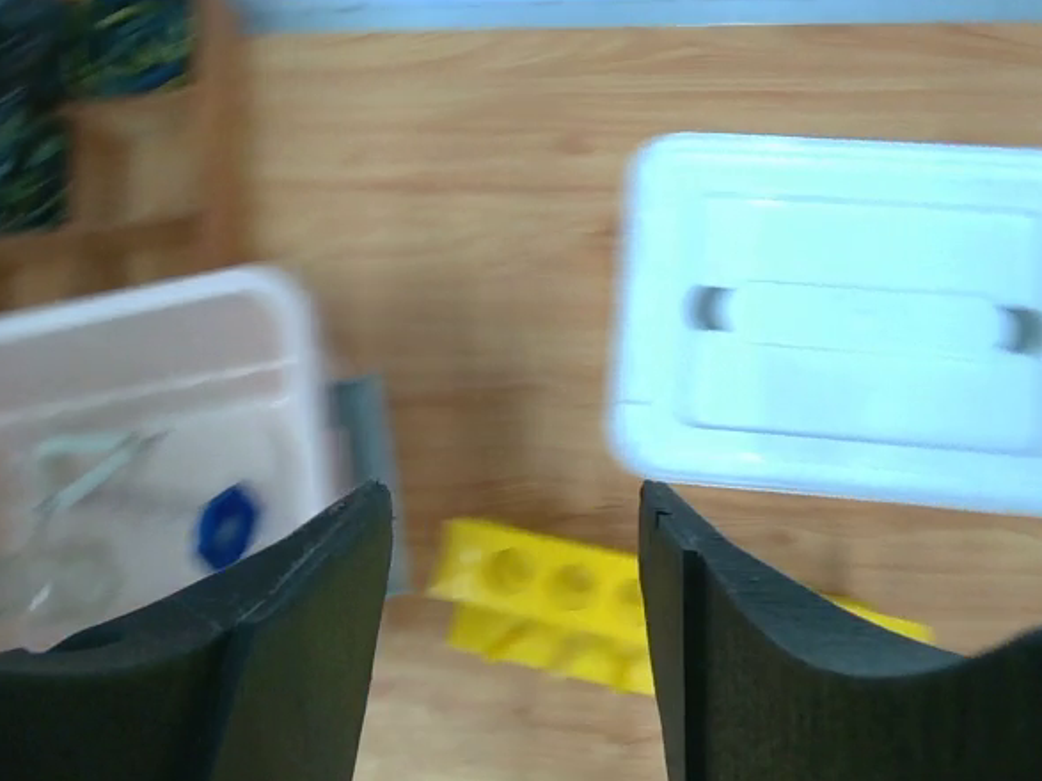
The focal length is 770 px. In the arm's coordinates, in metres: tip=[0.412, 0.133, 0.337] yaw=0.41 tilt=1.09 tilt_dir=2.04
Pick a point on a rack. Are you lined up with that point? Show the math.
Rack: at (545, 599)
Going straight down, the gripper lands at: (584, 540)
Offset right in the picture ≈ -0.019 m
Offset up in the picture ≈ -0.028 m
Picture right, in the arm's axes = (cos(yaw), sin(yaw)) = (cos(0.41), sin(0.41)) = (0.917, 0.399)
Picture up, in the arm's axes = (-sin(yaw), cos(yaw)) = (-0.399, 0.917)
Move = offset right × picture right + offset up × picture up = -0.019 × (0.917, 0.399) + (-0.028) × (-0.399, 0.917) = (-0.006, -0.033) m
Goal = tip + move = (0.412, 0.133) + (-0.006, -0.033) = (0.406, 0.100) m
Length of the move = √((-0.006)² + (-0.033)²) = 0.034 m
Lined up (within 0.02 m)? 0.034 ≥ 0.02, so no
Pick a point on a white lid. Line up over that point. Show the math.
White lid: at (874, 323)
Going straight down, the gripper lands at: (584, 540)
Offset right in the picture ≈ 0.171 m
Offset up in the picture ≈ 0.131 m
Picture right, in the arm's axes = (cos(yaw), sin(yaw)) = (cos(0.41), sin(0.41)) = (0.917, 0.399)
Picture up, in the arm's axes = (-sin(yaw), cos(yaw)) = (-0.399, 0.917)
Move = offset right × picture right + offset up × picture up = 0.171 × (0.917, 0.399) + 0.131 × (-0.399, 0.917) = (0.105, 0.188) m
Goal = tip + move = (0.412, 0.133) + (0.105, 0.188) = (0.517, 0.321) m
Length of the move = √(0.105² + 0.188²) = 0.215 m
Lined up to begin with (within 0.02 m)? 0.215 ≥ 0.02, so no
